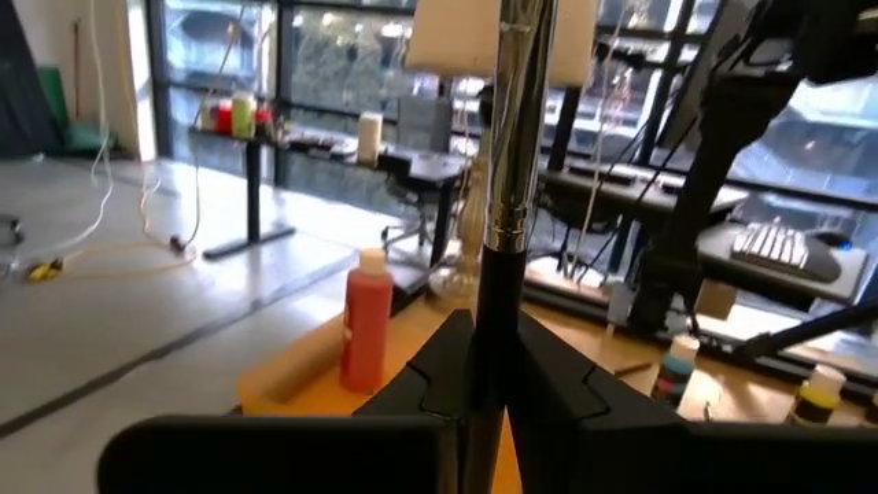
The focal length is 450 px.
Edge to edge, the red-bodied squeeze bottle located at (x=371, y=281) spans 4.5 cm.
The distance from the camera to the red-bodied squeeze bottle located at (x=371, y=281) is 45.5 cm.
